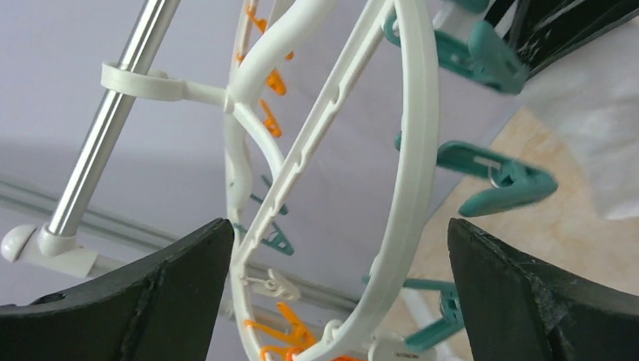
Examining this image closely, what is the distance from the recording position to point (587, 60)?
0.219 metres

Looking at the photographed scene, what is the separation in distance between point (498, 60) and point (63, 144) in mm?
614

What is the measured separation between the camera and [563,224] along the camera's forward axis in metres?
0.500

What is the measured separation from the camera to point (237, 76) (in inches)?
11.10

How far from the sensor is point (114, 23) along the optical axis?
20.22 inches

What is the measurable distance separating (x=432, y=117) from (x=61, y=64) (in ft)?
1.871

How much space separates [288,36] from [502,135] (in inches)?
21.75

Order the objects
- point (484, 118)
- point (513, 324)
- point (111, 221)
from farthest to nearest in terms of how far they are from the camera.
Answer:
point (484, 118), point (111, 221), point (513, 324)

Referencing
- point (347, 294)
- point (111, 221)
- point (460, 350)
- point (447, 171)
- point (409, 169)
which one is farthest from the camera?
point (347, 294)

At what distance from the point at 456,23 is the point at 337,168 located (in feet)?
1.512

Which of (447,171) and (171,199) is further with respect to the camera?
(447,171)

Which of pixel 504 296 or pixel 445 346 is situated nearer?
pixel 504 296

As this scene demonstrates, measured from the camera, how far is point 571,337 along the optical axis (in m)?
0.068

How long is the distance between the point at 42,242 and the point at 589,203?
606 millimetres

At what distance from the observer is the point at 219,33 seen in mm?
535

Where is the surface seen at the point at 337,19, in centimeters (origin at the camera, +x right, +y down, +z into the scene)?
(2.7, -23.8, 55.4)

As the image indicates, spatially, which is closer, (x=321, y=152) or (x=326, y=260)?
(x=321, y=152)

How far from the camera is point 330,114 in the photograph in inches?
8.71

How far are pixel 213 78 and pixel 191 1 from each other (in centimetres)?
10.5

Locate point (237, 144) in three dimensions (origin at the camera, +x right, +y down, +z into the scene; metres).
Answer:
(-0.074, -0.032, 0.346)

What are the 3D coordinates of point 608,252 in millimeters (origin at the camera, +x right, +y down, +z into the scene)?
(354, 89, 438)

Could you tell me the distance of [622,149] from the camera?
0.842 feet

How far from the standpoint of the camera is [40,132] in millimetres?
565
